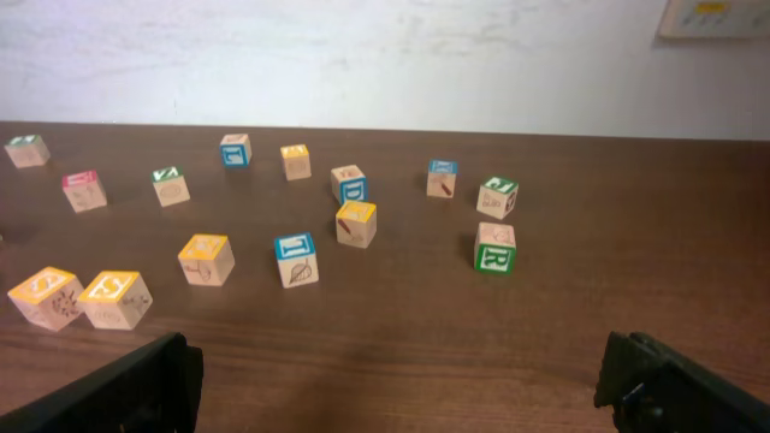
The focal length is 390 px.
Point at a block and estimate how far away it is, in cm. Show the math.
Position in the image: (43, 296)
Edges: (35, 276), (68, 323)
Apparent size = √((68 - 35)² + (323 - 276)²) = 57 px
True size ≈ 4.3 cm
Depth = focal length × true size / apparent size = 390 × 4.3 / 57 = 29.4 cm
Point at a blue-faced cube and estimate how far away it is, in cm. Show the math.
Position in the image: (349, 179)
Edges: (332, 186), (366, 181)
Apparent size = √((366 - 332)² + (186 - 181)²) = 34 px
True size ≈ 3.7 cm
Depth = focal length × true size / apparent size = 390 × 3.7 / 34 = 42.4 cm
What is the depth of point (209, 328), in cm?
28.8
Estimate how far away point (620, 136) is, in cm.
59.0
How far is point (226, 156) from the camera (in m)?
0.495
